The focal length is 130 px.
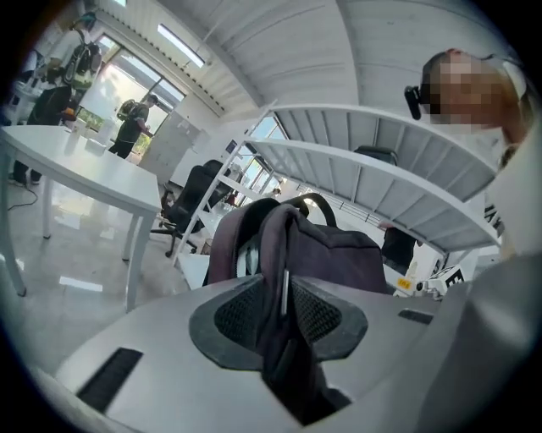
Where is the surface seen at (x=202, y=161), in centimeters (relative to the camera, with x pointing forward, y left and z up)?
(335.2, 211.0, 165.4)

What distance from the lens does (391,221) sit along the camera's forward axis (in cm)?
81.9

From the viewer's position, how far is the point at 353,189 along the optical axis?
0.828m

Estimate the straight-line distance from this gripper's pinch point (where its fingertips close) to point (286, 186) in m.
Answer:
7.479

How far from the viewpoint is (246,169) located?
16.838 feet

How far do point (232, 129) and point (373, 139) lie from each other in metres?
4.419

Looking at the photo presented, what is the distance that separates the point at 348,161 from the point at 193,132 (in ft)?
12.753

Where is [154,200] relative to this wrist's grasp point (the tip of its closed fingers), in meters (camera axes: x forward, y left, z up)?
(0.321, 0.520, 0.124)

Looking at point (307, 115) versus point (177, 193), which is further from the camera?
point (177, 193)

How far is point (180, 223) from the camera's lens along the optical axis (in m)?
1.173

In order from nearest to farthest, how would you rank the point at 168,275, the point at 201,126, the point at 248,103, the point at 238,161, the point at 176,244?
1. the point at 168,275
2. the point at 176,244
3. the point at 248,103
4. the point at 201,126
5. the point at 238,161

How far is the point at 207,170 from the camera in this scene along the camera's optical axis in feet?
3.685

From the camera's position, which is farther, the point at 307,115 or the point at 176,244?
the point at 176,244

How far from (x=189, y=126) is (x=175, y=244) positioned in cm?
315.3

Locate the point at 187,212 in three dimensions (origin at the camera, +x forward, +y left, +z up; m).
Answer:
(1.204, 0.910, 0.040)

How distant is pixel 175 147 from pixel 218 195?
274.4cm

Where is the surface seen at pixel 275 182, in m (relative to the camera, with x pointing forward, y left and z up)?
(7.052, -0.105, 1.933)

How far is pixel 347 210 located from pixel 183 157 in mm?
7106

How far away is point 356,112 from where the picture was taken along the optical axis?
0.612 meters

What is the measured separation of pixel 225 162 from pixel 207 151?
3104mm

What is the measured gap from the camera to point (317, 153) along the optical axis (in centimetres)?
66.7

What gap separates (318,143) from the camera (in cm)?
121.8

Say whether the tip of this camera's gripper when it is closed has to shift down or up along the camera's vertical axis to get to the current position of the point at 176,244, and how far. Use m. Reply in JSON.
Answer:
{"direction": "down", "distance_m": 0.300}

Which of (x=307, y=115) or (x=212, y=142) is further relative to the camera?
(x=212, y=142)

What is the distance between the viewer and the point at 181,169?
9.768 feet

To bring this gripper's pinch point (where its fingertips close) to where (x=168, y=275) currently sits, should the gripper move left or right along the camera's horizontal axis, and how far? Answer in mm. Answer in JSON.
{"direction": "left", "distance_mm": 1006}

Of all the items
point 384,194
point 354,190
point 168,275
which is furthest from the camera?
point 168,275
